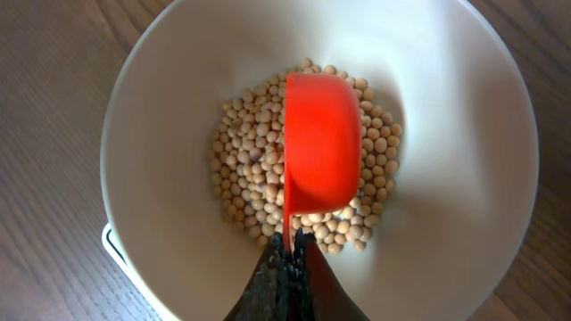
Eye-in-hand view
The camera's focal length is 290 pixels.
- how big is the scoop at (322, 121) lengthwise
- 5.1 cm
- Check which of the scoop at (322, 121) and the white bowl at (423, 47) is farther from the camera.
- the white bowl
